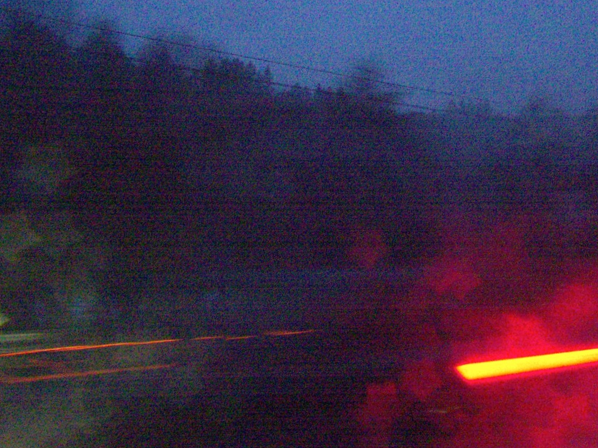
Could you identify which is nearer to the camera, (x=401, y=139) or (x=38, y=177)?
(x=401, y=139)

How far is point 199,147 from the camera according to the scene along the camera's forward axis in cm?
3712

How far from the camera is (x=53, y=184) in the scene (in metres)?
27.0

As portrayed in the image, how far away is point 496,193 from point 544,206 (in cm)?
1777

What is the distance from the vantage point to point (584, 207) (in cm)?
4062

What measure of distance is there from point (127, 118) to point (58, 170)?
3.89m

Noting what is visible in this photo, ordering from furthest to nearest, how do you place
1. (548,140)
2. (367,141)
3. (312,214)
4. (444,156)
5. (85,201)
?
(444,156)
(548,140)
(312,214)
(367,141)
(85,201)

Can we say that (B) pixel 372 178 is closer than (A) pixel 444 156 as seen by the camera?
Yes

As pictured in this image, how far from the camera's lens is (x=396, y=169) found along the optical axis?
81.3 ft

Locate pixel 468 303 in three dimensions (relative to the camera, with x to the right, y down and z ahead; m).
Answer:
(0.99, 0.45, 3.07)

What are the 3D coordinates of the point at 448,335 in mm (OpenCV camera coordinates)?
(890, 639, 3119)

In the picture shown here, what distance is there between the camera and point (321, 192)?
95.1ft

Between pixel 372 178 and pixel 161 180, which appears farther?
pixel 161 180

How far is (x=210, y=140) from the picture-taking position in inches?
1399

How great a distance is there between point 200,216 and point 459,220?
25806 mm

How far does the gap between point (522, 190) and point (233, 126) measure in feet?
71.0

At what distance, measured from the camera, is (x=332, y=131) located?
28.0 metres

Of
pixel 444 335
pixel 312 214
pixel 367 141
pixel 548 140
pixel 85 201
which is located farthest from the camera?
pixel 548 140

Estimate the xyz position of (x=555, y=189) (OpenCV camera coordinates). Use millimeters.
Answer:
(24748, -3249, 49953)

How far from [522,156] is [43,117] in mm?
42875

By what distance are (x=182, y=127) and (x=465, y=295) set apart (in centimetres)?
3157

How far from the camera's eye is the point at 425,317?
130 inches

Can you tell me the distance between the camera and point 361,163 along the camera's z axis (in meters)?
25.4
